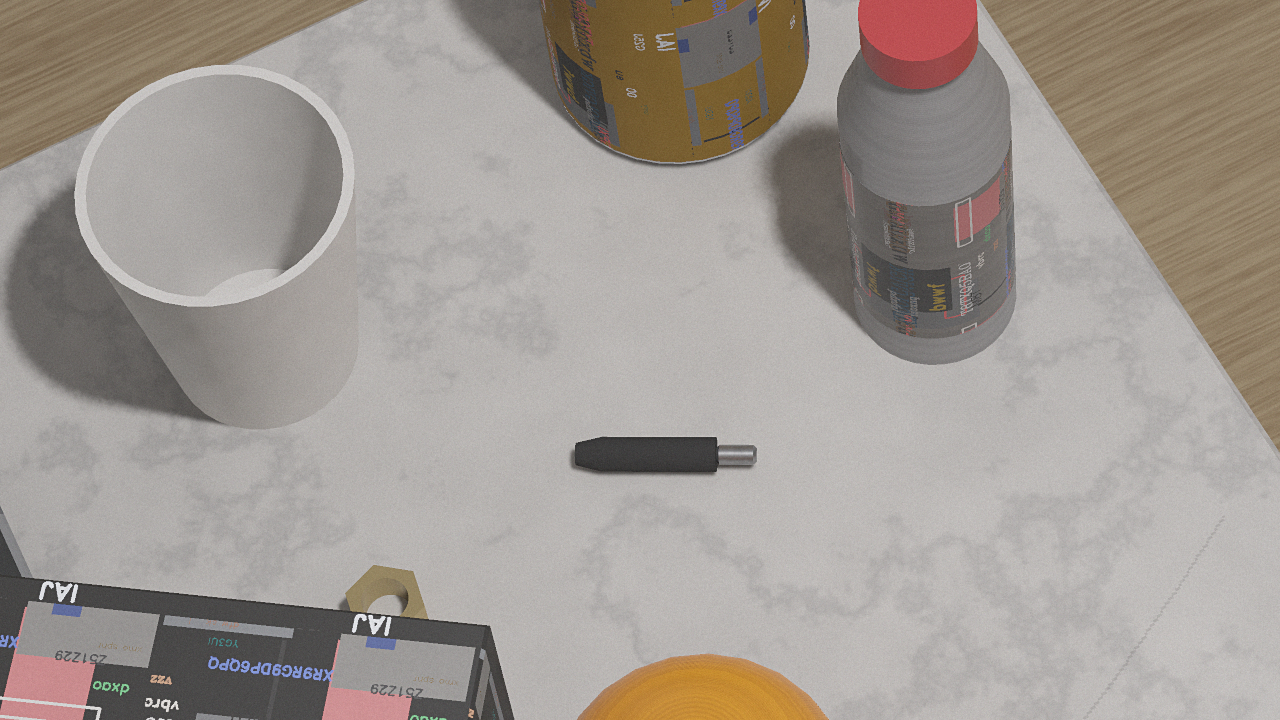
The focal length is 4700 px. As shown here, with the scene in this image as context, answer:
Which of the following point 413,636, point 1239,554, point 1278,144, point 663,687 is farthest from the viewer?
point 1278,144

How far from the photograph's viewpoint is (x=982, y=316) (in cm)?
127.8

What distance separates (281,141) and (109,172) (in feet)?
0.160

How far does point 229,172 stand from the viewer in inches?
50.70

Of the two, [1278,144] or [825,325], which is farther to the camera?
[1278,144]

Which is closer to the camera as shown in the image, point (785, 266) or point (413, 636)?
point (413, 636)

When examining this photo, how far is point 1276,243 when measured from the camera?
6.545ft

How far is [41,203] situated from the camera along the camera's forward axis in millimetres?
1345

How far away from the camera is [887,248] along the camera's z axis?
1245 mm

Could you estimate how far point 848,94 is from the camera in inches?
47.64

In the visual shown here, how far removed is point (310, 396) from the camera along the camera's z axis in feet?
4.238

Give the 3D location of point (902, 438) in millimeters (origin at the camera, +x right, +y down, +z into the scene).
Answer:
(72, 21, 1284)

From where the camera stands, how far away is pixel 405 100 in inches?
53.19

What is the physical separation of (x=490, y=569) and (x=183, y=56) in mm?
852

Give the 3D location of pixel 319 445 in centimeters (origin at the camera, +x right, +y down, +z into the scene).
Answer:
(-8.8, 2.4, 129.8)

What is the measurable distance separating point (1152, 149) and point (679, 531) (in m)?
0.788

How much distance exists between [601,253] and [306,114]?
109 mm
